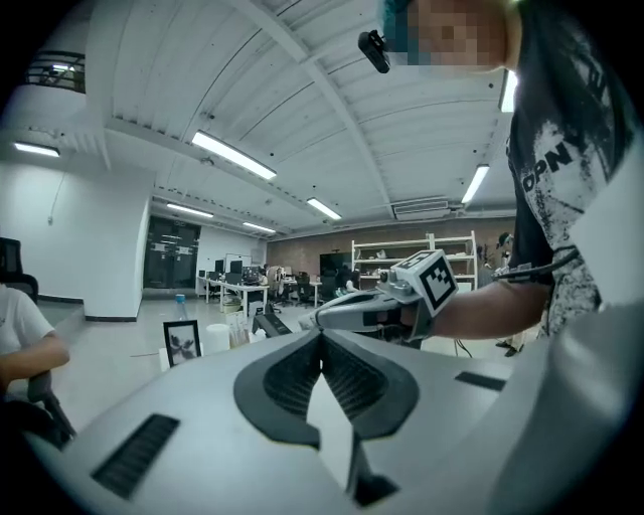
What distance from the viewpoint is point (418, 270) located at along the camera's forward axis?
16.4 centimetres

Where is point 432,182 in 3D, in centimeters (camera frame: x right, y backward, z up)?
(227.2, -249.6, 149.7)

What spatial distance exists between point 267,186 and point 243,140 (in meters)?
1.18

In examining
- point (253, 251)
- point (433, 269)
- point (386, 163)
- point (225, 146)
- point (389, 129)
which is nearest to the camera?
point (433, 269)

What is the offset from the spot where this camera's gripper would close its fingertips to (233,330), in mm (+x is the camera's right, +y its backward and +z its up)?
(-374, -448, -263)

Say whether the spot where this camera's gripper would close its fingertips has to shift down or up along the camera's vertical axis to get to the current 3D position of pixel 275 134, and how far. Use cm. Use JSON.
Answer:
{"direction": "up", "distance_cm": 171.0}

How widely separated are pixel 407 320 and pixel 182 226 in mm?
6357

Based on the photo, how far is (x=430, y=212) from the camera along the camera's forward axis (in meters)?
3.20

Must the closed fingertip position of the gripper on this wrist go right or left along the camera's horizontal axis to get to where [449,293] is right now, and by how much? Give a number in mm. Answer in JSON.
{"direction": "right", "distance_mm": 164}

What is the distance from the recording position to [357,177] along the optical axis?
2681 mm

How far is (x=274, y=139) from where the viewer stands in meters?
1.78

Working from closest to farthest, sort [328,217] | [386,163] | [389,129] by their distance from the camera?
[389,129] < [386,163] < [328,217]

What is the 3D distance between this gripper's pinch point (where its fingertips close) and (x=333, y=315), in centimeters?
7.5

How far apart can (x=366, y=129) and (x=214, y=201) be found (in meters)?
3.96

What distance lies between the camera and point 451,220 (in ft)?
10.73

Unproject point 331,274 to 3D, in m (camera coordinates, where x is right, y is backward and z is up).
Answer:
(0.349, -4.634, -0.556)

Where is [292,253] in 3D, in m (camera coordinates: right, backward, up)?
(-1.034, -5.567, 0.079)

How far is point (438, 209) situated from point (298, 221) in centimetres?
411.3

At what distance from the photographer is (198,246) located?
448.5cm

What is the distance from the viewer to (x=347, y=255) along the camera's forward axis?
14.797 feet

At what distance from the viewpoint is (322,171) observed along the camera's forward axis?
2558mm

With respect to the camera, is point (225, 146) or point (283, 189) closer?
point (225, 146)

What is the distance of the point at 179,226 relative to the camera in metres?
4.05

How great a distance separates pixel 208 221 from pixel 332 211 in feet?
14.16

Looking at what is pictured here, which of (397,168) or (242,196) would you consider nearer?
(397,168)

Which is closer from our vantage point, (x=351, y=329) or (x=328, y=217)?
(x=351, y=329)

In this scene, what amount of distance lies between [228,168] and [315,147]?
4.937 feet
